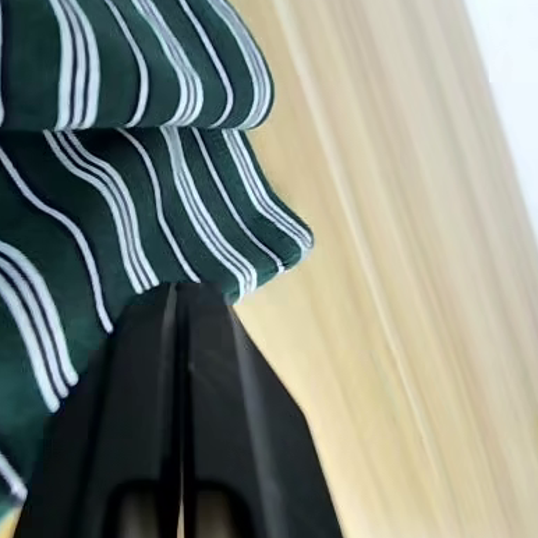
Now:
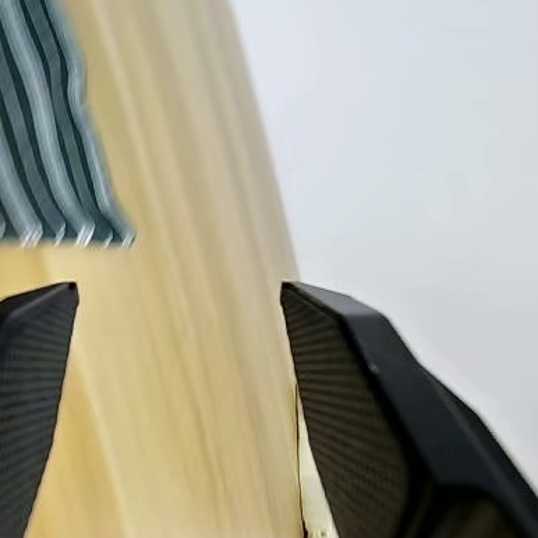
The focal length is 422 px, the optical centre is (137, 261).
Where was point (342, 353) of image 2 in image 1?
on the gripper
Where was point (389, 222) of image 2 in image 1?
out of view
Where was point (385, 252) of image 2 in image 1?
out of view
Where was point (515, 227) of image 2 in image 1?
out of view
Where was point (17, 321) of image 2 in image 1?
on the gripper
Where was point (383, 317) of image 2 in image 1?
on the gripper
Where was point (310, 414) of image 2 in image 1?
on the gripper
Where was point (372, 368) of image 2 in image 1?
on the gripper
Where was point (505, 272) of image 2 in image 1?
out of view
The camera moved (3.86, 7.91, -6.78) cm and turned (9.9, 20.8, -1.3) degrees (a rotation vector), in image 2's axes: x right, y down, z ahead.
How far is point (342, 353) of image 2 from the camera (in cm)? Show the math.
In image 1: it moves with the camera, so can't triangulate
Depth ≈ 6.8 cm
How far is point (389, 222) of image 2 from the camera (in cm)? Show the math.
In image 1: out of view, so can't triangulate
Depth ≈ 58.9 cm
